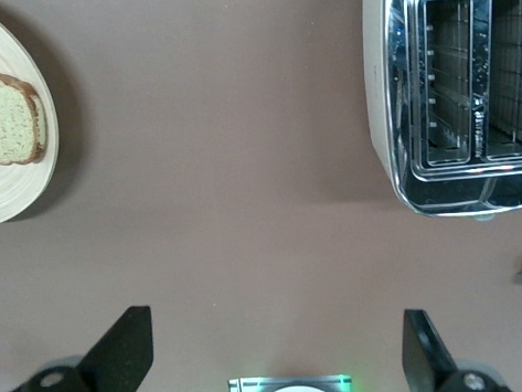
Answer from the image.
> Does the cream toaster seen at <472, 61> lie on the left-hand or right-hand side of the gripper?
Going by the photo, right.
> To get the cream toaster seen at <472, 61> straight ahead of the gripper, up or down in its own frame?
You'd move up.
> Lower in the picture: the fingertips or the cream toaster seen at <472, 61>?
In the picture, the fingertips appear lower than the cream toaster seen at <472, 61>.
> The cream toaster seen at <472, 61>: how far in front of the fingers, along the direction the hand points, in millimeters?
200mm from the fingertips.
